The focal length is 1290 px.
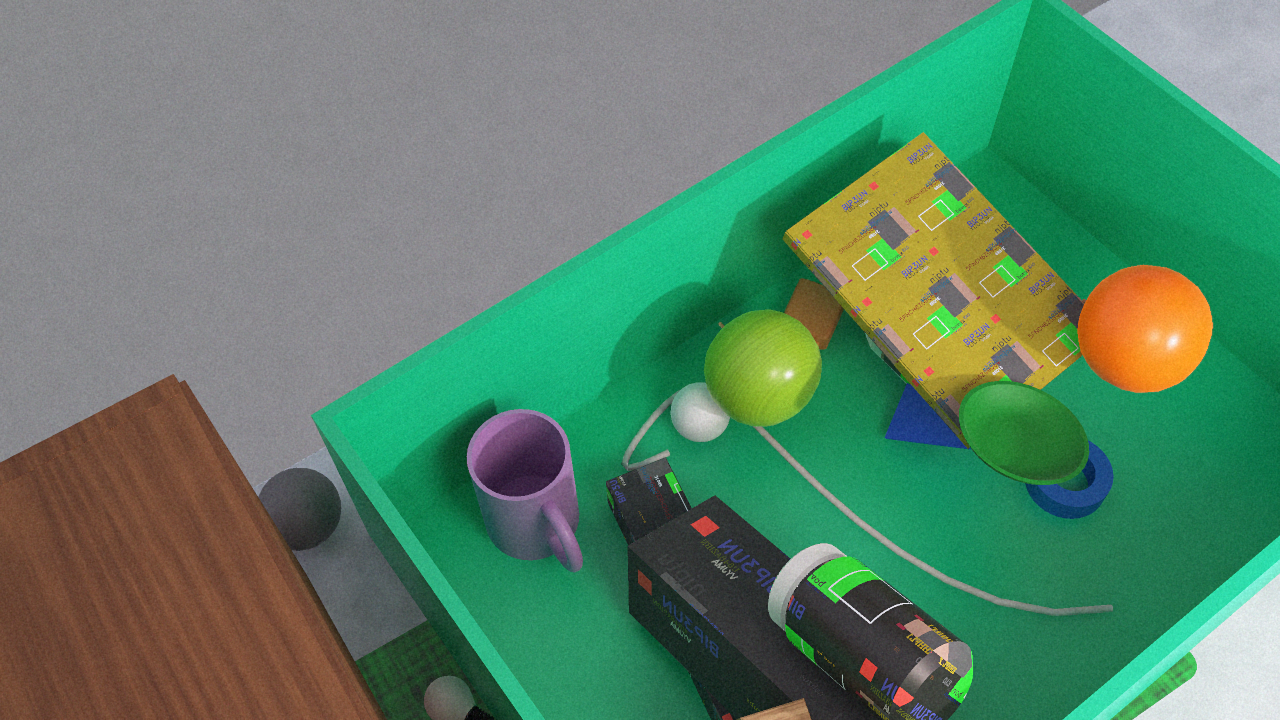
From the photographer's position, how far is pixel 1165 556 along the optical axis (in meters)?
0.881

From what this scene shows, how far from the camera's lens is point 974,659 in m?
0.846

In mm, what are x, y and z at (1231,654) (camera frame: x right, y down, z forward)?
(388, 193, 847)

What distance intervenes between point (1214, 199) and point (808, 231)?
0.946 ft

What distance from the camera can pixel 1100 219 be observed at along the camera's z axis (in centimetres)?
100.8

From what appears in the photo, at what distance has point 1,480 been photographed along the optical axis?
2.101 feet

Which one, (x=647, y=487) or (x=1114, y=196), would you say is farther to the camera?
(x=1114, y=196)

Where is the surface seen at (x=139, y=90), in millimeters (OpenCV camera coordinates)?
(-899, -484, 2322)

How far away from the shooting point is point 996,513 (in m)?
0.901

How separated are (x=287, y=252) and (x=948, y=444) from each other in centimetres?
149.1

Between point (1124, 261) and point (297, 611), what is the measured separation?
0.703 m

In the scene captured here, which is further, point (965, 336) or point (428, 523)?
point (428, 523)

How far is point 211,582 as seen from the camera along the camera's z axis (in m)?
0.610

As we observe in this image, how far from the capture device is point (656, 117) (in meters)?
2.259

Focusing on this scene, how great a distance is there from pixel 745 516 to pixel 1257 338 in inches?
15.52

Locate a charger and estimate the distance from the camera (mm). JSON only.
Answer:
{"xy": [815, 310], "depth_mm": 972}

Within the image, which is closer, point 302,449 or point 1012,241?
point 1012,241

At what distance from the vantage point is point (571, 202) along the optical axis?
2.164 metres
